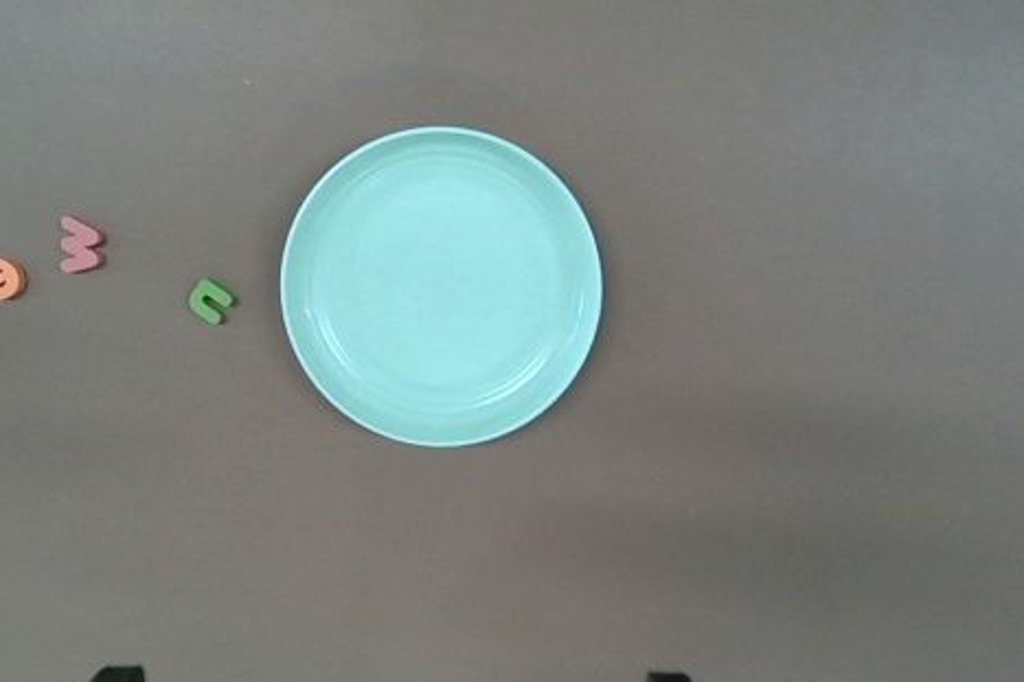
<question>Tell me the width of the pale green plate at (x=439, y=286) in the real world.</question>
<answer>Best guess: 19.8 centimeters.</answer>
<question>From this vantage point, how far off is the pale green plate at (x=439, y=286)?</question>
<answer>It's 54.4 centimeters away.</answer>
